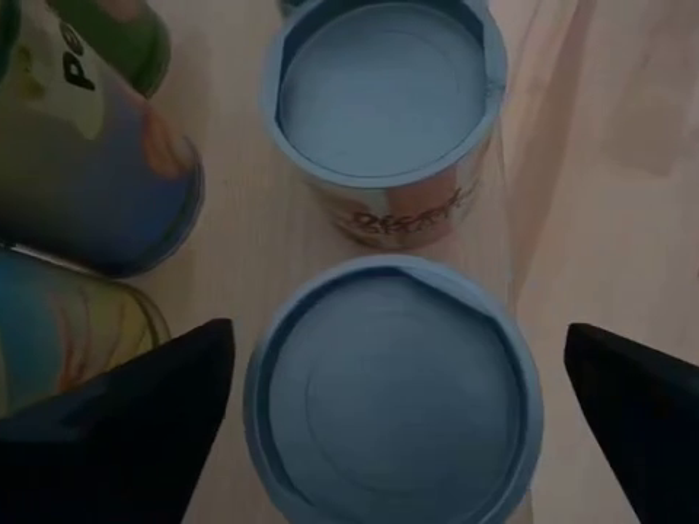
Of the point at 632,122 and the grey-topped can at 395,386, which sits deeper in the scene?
That would be the point at 632,122.
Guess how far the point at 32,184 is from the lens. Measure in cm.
Roughly 12.1 cm from the viewpoint.
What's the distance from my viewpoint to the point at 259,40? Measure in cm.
Depth: 20.0 cm.
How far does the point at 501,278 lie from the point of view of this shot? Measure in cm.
15.8 cm or so.
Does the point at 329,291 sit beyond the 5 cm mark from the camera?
Yep
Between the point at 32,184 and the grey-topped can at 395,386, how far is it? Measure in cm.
Roughly 10.3 cm.
